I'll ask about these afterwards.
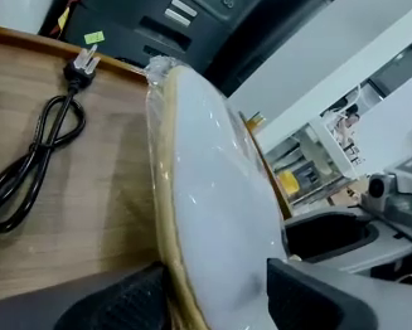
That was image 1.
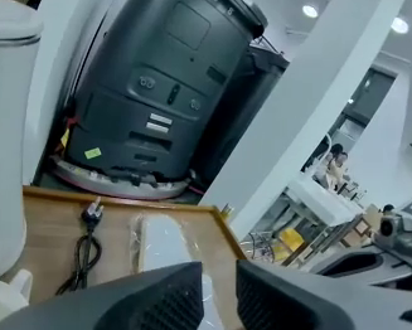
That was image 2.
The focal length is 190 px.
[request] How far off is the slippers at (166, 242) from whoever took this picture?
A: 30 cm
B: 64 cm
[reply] A: 30 cm
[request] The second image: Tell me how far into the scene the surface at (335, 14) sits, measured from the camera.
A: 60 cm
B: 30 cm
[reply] A: 60 cm
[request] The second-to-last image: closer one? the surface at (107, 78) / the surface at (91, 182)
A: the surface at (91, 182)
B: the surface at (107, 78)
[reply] A: the surface at (91, 182)
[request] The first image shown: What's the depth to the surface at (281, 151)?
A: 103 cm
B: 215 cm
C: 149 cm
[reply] C: 149 cm
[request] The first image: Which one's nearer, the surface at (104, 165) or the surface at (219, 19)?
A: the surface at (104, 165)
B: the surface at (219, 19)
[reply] A: the surface at (104, 165)
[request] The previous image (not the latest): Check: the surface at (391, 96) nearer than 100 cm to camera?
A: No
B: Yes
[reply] A: No
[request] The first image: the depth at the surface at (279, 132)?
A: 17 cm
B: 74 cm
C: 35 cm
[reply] B: 74 cm
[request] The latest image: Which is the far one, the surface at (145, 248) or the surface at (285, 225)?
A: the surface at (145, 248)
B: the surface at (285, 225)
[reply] B: the surface at (285, 225)
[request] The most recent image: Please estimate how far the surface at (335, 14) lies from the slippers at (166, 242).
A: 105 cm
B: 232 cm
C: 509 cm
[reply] A: 105 cm
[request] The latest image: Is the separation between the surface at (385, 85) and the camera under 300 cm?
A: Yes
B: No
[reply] B: No
